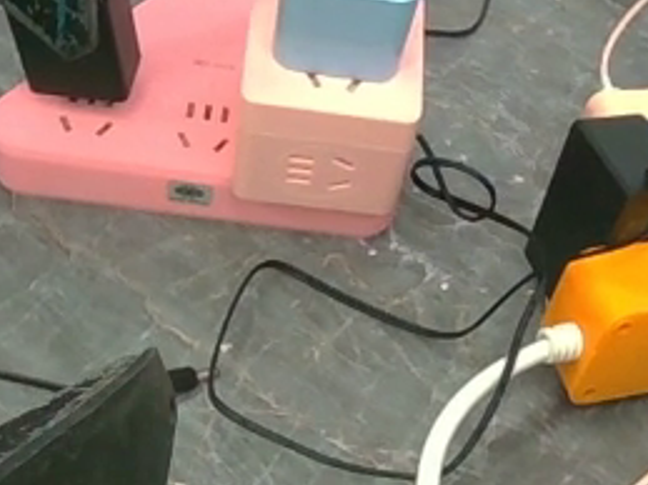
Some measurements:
What's the distance from my viewpoint to the surface at column 31, row 351? No need to be exact. Tell me briefly.
The surface at column 31, row 351 sits about 38 cm away.
What's the distance from my viewpoint to the surface at column 273, row 458? No need to be exact. Tell me briefly.
The surface at column 273, row 458 sits about 36 cm away.
What's the distance from my viewpoint to the surface at column 91, row 451? No need to be exact. Tell me briefly.
The surface at column 91, row 451 sits about 12 cm away.
